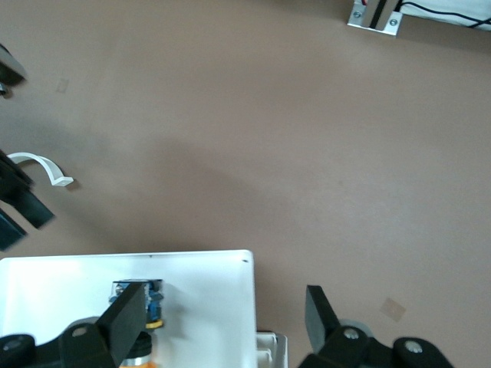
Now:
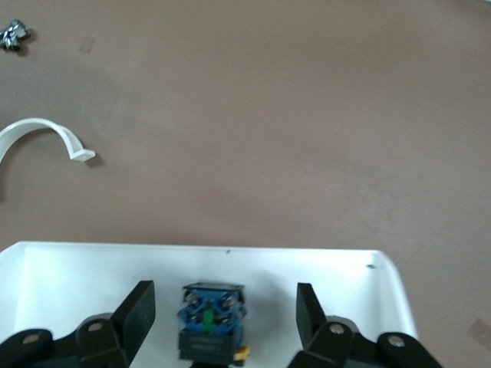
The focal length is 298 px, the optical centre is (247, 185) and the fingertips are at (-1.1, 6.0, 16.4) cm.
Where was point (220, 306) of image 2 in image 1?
[140, 293]
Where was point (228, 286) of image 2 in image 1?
[147, 280]
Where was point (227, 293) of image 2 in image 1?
[143, 284]
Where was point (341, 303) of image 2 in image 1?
[227, 287]
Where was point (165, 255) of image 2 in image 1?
[108, 261]
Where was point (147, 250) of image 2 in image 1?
[96, 258]
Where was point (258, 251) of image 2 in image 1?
[171, 254]
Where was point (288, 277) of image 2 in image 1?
[192, 271]
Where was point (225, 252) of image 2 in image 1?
[148, 256]
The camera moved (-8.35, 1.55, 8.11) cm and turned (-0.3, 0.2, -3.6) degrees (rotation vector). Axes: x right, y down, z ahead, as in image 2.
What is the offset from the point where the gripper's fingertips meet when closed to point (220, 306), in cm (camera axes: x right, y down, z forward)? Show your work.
Same point in image 1: (140, 293)
Lens distortion: small
Without the rotation = (140, 293) rotated by (0.3, -0.2, 3.6) degrees = (132, 284)
Shift in x = 132 - 220 = -88 px
Pixels from centre = 132 - 247 = -115 px
Depth = (focal length * move right - pixels from centre * move ahead) / shift = (298 * (-8.35) - (-115) * 8.11) / (-88) = (-2488.3 - (-932.65)) / (-88) = -1555.65 / (-88) = 17.7 cm
Right of the camera = (x - centre x) * depth / focal length = (220 - 247) * 17.7 / 298 = -1.6 cm
Down from the camera = (y - centre y) * depth / focal length = (306 - 185) * 17.7 / 298 = 7.2 cm
Offset = (right, down, depth) - fingertips = (-1.6, 7.2, 17.7) - (-1.1, 6.0, 16.4) = (-0.5, 1.2, 1.3) cm
Between the fingers? maybe
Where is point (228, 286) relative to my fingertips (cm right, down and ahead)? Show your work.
Same point in image 1: (147, 280)
Lens distortion: small
Without the rotation = (147, 280) rotated by (0.3, -0.2, 3.6) degrees = (140, 272)
Shift in x = 140 - 228 = -88 px
Pixels from centre = 140 - 247 = -107 px
Depth = (focal length * move right - pixels from centre * move ahead) / shift = (298 * (-8.35) - (-107) * 8.11) / (-88) = (-2488.3 - (-867.77)) / (-88) = -1620.53 / (-88) = 18.4 cm
Right of the camera = (x - centre x) * depth / focal length = (228 - 247) * 18.4 / 298 = -1.2 cm
Down from the camera = (y - centre y) * depth / focal length = (286 - 185) * 18.4 / 298 = 6.2 cm
Offset = (right, down, depth) - fingertips = (-1.2, 6.2, 18.4) - (-1.1, 6.0, 16.4) = (-0.1, 0.2, 2.0) cm
Between the fingers? no
